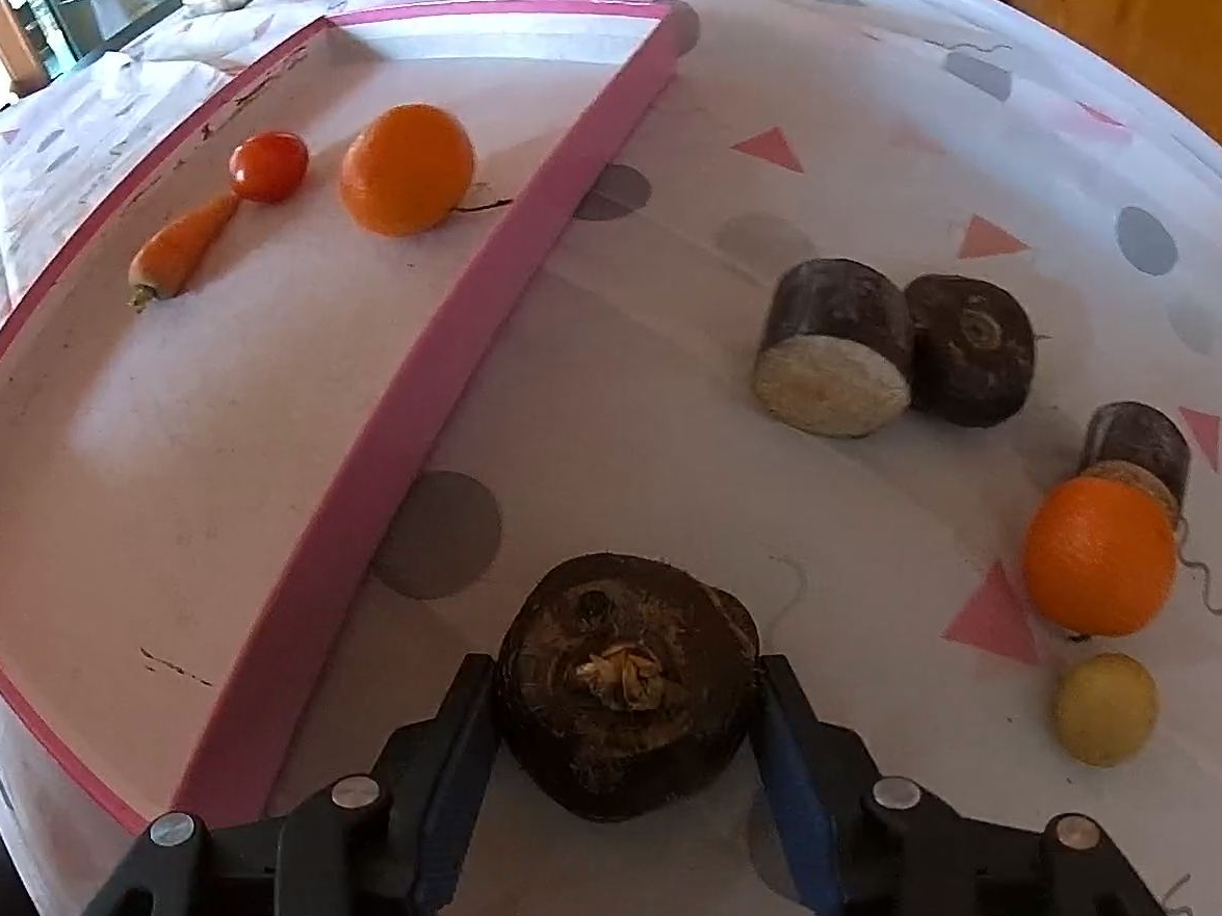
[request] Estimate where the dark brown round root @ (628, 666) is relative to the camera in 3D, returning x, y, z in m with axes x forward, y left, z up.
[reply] (0.097, -0.001, -0.026)
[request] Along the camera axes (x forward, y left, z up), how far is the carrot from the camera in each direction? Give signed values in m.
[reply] (0.163, 0.150, 0.081)
